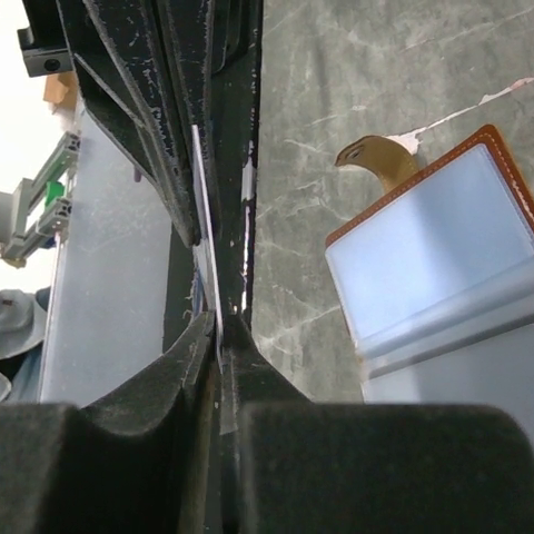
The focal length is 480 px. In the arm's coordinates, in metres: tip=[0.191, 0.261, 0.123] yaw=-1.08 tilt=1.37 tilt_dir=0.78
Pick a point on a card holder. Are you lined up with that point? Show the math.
Card holder: at (475, 330)
Where the gripper would land, going straight down: (425, 357)
Error right in the image ≈ 0.023 m
Error up in the image ≈ 0.007 m
Image right, in the arm's axes = (cos(yaw), sin(yaw)) = (cos(-1.08), sin(-1.08)) = (0.471, -0.882)
Image up, in the arm's axes = (-sin(yaw), cos(yaw)) = (0.882, 0.471)
Move = error right × image right + error up × image up = 0.023 × (0.471, -0.882) + 0.007 × (0.882, 0.471) = (0.017, -0.017) m
Goal = tip + move = (0.191, 0.261) + (0.017, -0.017) = (0.208, 0.244) m
Length of the move = √(0.017² + (-0.017)²) = 0.024 m
Lined up (within 0.02 m)? 0.024 ≥ 0.02, so no
